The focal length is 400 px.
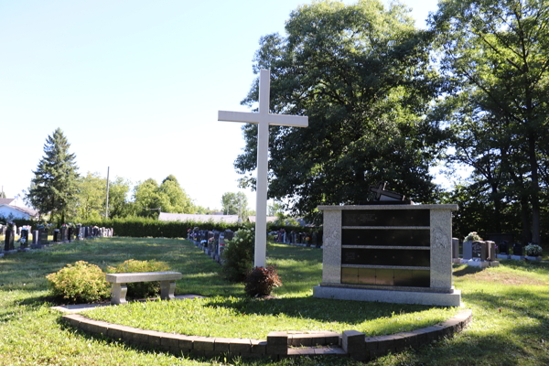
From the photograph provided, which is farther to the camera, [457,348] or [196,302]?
[196,302]

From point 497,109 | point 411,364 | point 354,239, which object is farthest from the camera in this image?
point 497,109

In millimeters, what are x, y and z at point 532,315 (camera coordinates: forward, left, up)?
(7004, -4456, -2287)

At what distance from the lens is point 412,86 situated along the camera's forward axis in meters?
24.8

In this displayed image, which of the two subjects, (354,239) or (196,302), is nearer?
(196,302)

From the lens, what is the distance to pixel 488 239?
25844mm

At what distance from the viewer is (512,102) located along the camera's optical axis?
28094 millimetres

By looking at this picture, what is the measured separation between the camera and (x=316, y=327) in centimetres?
552

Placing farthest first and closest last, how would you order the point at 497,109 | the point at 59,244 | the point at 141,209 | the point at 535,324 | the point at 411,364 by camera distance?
the point at 141,209, the point at 497,109, the point at 59,244, the point at 535,324, the point at 411,364

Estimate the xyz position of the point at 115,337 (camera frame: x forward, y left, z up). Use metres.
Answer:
(5.07, 1.99, -1.93)

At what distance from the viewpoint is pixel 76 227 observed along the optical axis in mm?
29875

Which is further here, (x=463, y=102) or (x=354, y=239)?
(x=463, y=102)

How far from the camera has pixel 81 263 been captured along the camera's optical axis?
763 cm

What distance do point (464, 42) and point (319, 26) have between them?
9777mm

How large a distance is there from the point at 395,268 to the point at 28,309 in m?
6.44

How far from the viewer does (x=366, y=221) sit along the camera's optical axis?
325 inches

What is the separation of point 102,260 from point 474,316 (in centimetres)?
1263

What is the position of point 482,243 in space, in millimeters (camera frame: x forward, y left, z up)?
(14898, -7660, -2239)

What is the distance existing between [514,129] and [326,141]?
1162cm

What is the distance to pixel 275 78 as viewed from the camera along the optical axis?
83.6 ft

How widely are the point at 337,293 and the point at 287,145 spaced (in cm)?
1677

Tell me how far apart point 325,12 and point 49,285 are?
23234mm

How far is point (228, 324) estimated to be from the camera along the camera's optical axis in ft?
18.3
